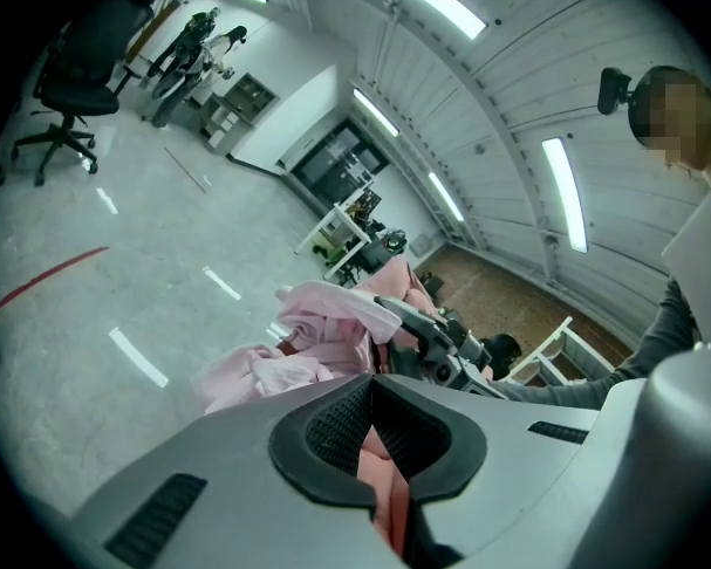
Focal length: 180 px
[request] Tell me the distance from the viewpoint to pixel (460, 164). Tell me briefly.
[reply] In this image, the depth of pixel (460, 164) is roughly 256.3 centimetres.
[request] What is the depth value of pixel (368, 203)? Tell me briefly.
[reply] The range from the camera to pixel (368, 203) is 194.3 centimetres.
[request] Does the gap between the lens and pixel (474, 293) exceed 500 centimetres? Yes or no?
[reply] no
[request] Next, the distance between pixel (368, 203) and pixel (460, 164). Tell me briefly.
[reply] The estimated distance from pixel (460, 164) to pixel (368, 203) is 222.7 centimetres.
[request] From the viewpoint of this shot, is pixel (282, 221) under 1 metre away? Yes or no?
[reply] no
